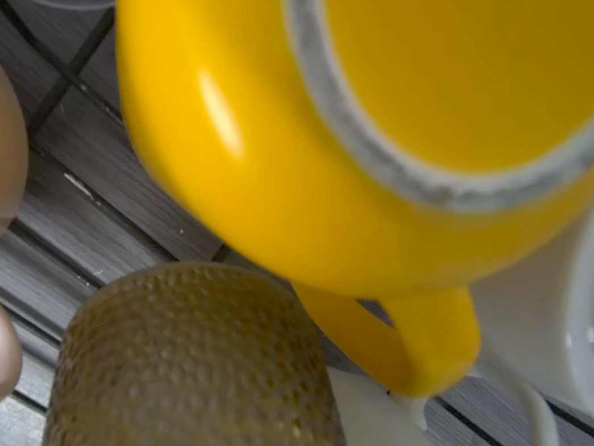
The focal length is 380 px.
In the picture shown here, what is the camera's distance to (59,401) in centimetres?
6.3

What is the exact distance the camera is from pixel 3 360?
9.1cm

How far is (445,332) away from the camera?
81 mm

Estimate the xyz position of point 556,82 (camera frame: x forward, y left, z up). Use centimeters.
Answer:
(5.5, -2.8, 1.4)

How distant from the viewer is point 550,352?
0.346 ft

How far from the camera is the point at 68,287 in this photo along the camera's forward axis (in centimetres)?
14.1

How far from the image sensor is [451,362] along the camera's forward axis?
3.32 inches

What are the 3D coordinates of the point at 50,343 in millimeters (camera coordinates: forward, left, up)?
(140, 105, -48)

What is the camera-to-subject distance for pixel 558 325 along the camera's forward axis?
10.2 cm

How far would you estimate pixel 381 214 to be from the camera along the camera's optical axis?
0.05 metres

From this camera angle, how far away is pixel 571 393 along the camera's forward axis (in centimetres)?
10.9
